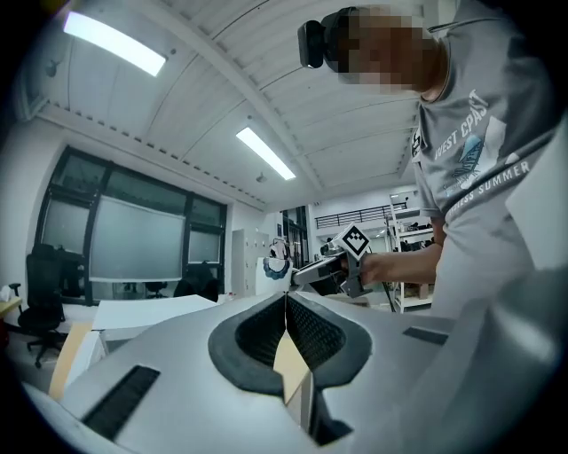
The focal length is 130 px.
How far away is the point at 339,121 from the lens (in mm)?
1526

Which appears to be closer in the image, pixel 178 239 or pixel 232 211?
pixel 178 239

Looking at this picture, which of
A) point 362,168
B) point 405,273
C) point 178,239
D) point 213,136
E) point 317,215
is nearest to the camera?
point 405,273

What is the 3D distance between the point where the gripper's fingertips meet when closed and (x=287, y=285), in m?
0.162

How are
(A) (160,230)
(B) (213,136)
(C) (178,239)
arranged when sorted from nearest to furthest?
(B) (213,136)
(A) (160,230)
(C) (178,239)

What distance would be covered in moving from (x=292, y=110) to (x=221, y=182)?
7.201ft

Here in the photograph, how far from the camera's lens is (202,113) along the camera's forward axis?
4.160 ft

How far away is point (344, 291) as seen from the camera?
0.901ft

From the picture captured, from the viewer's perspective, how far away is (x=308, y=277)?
0.269 meters

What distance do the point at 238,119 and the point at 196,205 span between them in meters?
2.118

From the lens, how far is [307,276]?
269 mm

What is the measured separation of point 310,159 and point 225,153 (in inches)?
59.94

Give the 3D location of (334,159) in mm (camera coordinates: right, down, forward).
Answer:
(941, -1286, 2333)

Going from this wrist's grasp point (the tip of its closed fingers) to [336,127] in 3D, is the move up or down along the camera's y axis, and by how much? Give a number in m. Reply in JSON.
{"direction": "up", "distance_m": 1.496}

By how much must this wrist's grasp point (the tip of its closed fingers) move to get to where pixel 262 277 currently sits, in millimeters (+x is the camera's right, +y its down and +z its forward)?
(-53, 48, 146)

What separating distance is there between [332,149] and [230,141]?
1.694 metres

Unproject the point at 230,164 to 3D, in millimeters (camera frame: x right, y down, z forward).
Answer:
(-1046, -1188, 2346)

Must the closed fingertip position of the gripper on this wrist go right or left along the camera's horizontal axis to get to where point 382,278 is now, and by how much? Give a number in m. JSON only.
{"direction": "right", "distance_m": 0.222}

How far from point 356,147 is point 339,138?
0.408m

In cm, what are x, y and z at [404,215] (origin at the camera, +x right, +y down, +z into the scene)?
(244.1, -21.2, 222.0)

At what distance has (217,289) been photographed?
4.526 feet

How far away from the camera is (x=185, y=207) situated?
2.508 m

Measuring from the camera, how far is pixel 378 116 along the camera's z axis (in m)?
1.333

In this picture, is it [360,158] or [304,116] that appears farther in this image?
[360,158]

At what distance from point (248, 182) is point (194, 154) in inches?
51.86

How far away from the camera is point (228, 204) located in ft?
10.939

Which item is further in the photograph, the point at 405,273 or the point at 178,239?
the point at 178,239
